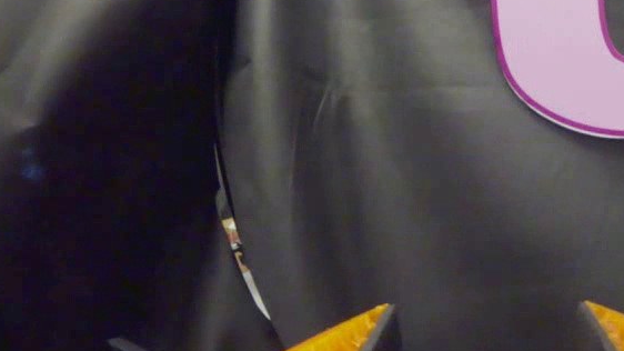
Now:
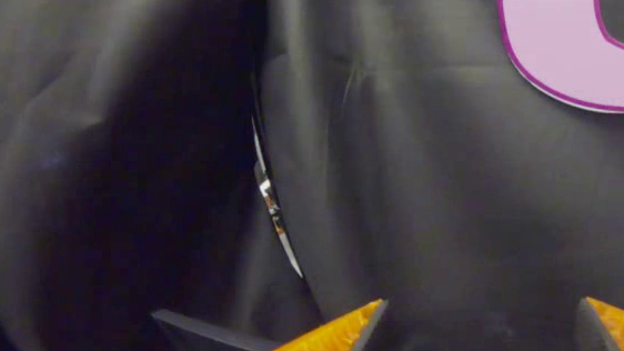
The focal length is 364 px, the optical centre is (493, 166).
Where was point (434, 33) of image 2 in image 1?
[420, 47]
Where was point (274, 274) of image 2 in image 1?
[237, 315]
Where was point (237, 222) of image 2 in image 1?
[195, 255]
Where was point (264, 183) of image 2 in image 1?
[227, 216]
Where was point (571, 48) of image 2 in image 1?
[573, 65]
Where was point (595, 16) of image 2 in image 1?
[601, 29]
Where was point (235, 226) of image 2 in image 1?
[193, 259]
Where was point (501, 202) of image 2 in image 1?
[493, 239]
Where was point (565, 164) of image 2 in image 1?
[566, 195]
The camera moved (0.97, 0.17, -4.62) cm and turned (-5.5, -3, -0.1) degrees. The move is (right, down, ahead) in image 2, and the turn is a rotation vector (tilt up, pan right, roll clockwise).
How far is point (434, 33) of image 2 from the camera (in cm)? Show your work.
Match in image 1: (420, 47)
Lens distortion: too large to triangulate
Depth by eye: about 36.1 cm
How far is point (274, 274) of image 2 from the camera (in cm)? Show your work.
Match in image 1: (237, 315)
Lens distortion: too large to triangulate
Depth by eye: about 32.6 cm
